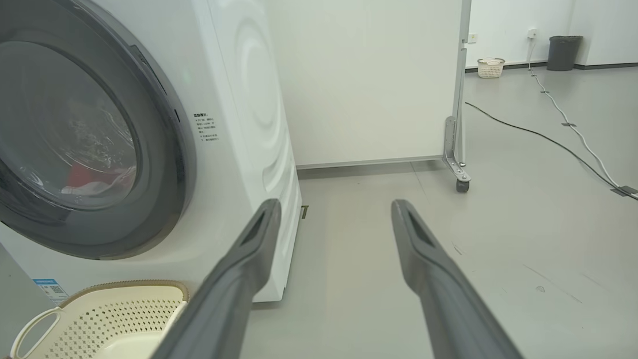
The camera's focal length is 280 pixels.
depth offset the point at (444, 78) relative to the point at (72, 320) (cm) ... 46.0
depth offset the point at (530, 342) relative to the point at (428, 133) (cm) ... -60.9
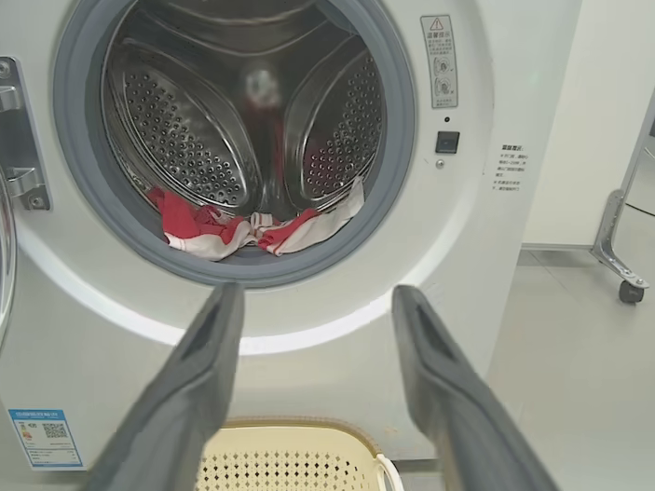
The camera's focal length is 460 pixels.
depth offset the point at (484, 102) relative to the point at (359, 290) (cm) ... -8.6
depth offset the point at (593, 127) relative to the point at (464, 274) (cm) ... 60.5
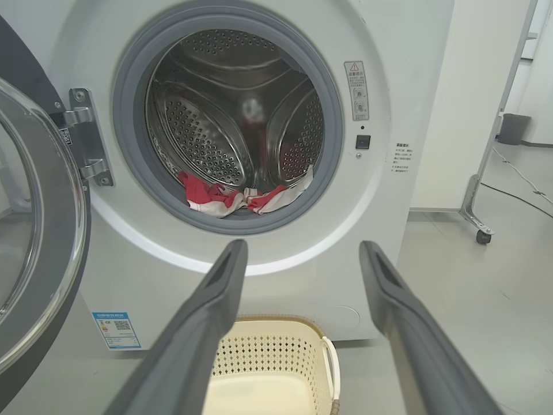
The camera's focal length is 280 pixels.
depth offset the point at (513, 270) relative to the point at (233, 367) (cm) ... 33.0
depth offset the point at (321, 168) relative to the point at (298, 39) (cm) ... 7.4
